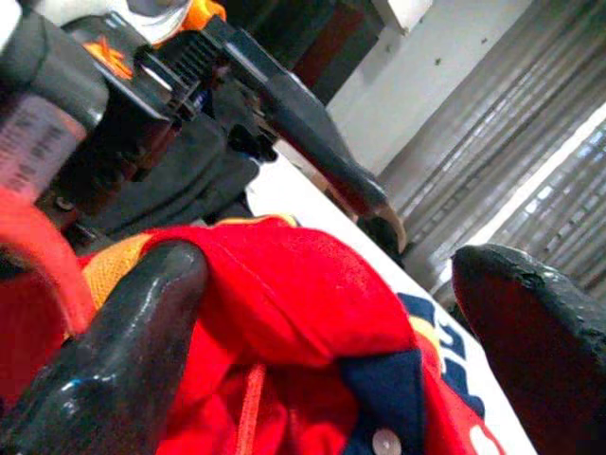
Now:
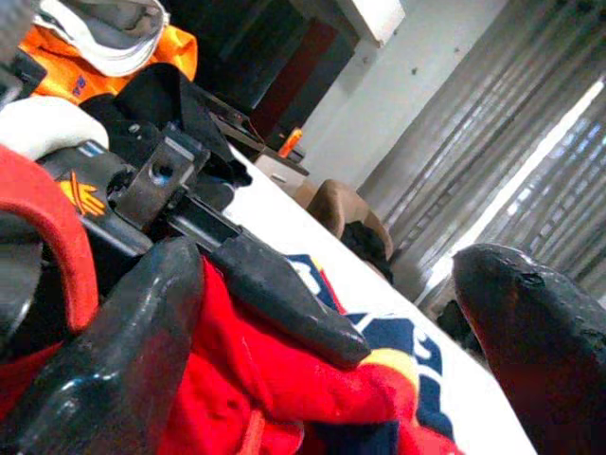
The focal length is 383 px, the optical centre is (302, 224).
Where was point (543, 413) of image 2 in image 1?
on the gripper
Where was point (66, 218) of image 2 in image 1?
moved
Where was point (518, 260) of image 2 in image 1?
on the gripper
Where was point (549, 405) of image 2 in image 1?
on the gripper
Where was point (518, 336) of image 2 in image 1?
on the gripper
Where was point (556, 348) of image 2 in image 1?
on the gripper
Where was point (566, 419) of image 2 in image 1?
on the gripper
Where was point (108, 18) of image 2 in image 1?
out of view
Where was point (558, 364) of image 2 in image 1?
on the gripper
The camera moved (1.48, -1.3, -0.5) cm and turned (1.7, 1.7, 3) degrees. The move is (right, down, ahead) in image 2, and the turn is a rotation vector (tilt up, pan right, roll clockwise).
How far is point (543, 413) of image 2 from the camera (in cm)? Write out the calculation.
Match in image 1: it moves with the camera, so can't triangulate
Depth by eye ~ 7.1 cm
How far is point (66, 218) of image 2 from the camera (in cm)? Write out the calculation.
Match in image 1: it moved, so can't triangulate
Depth by eye ~ 7.6 cm
